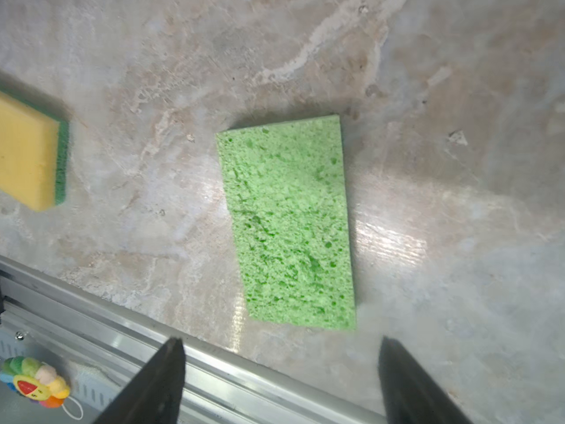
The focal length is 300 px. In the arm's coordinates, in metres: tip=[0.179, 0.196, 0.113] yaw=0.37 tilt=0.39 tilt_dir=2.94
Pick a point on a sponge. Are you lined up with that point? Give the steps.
Sponge: at (281, 162)
Spot straight below the gripper: (323, 247)
Gap right in the picture: about -0.024 m
Gap up in the picture: about 0.044 m
Picture right, in the arm's axes = (cos(yaw), sin(yaw)) = (cos(0.37), sin(0.37)) = (0.932, 0.362)
Picture up, in the arm's axes = (-sin(yaw), cos(yaw)) = (-0.362, 0.932)
Move = gap right * picture right + gap up * picture up = -0.024 * (0.932, 0.362) + 0.044 * (-0.362, 0.932) = (-0.038, 0.032) m
Goal = tip + move = (0.179, 0.196) + (-0.038, 0.032) = (0.141, 0.228) m
Distance to move = sqrt((-0.038)^2 + 0.032^2) = 0.050 m
Lined up (within 0.02 m)? 0.050 >= 0.02, so no
